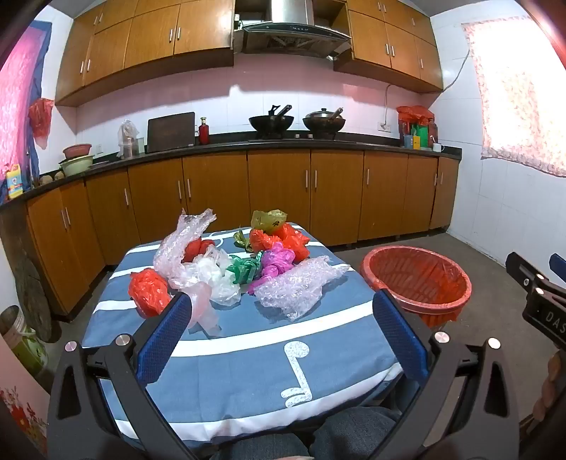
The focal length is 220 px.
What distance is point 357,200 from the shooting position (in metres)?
1.41

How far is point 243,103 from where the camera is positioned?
1532 mm

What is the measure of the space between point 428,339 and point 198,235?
0.42 m

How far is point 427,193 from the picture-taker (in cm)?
151.4

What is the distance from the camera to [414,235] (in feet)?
5.63

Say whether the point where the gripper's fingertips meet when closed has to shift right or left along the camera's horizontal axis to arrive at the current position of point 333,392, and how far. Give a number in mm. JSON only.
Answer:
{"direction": "right", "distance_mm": 60}

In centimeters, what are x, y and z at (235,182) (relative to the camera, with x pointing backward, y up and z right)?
(-121.7, 27.1, -27.1)

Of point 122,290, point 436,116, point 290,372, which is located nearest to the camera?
point 290,372

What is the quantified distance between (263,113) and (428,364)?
1.84m

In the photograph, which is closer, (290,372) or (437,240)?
(290,372)

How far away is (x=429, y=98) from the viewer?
1.62m

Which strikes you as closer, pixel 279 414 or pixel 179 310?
pixel 179 310

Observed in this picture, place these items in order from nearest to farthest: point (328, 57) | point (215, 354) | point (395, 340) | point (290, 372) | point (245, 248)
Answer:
point (395, 340), point (290, 372), point (215, 354), point (245, 248), point (328, 57)

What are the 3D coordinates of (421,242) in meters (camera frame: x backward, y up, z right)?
(-1.594, -0.108, 1.185)

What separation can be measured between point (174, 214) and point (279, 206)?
2.125 feet

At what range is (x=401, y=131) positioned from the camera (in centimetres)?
178.1

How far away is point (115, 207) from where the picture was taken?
109.5 centimetres

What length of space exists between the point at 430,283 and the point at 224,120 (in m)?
1.72

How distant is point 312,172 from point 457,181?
1509 millimetres

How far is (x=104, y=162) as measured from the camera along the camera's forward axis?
1.20 meters

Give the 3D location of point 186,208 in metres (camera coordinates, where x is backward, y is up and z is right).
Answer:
(-1.207, 0.127, -0.570)

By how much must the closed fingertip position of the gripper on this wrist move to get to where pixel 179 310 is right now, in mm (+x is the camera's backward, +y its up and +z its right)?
(35, -6, -52)

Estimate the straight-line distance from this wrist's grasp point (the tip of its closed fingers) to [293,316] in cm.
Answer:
21.2

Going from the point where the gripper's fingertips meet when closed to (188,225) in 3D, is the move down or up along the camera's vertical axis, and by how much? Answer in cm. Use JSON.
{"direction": "up", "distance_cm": 4.4}

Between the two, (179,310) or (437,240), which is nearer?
(179,310)

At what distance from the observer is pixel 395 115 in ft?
5.85

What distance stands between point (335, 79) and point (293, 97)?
0.46 metres
